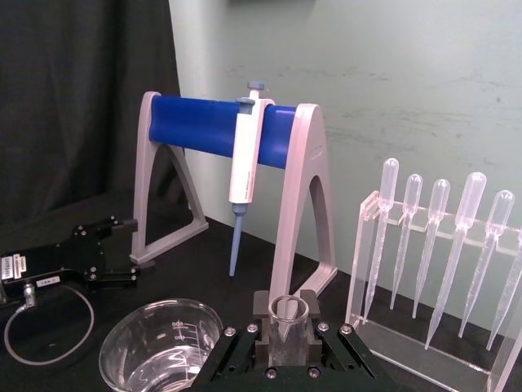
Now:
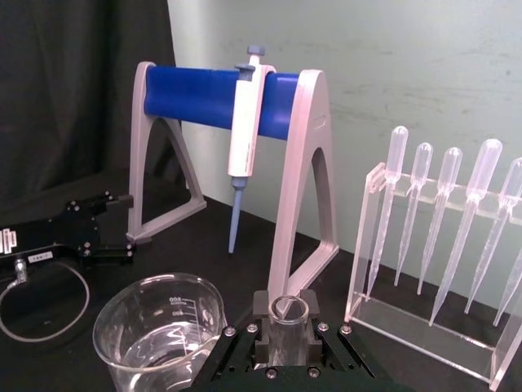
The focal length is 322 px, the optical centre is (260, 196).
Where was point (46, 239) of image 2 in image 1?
[54, 264]
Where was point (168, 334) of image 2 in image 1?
[170, 357]
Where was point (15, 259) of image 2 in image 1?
[24, 284]
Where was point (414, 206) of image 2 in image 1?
[407, 233]
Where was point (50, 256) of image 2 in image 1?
[58, 280]
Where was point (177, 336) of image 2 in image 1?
[179, 359]
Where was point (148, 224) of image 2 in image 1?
[152, 245]
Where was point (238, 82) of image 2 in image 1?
[239, 115]
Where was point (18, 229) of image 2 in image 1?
[27, 255]
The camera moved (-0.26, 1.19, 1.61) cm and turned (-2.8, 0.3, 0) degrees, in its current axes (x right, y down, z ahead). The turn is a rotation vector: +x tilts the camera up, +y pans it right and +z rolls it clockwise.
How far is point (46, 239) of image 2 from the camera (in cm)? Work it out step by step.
Match in image 1: (54, 264)
Lens distortion: small
With the camera's turn undone = (54, 264) rotated by (2.8, -0.3, 0) degrees = (53, 248)
Disparity in y = 248 - 239 = 9 px, too small to triangulate
Estimated depth ≈ 33.9 cm
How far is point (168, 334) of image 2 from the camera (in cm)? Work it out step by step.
Match in image 1: (170, 357)
Lens distortion: small
With the camera's turn undone = (170, 357) rotated by (2.8, -0.3, 0) degrees = (170, 338)
Disparity in y = 338 - 334 = 4 px, too small to triangulate
Estimated depth ≈ 29.3 cm
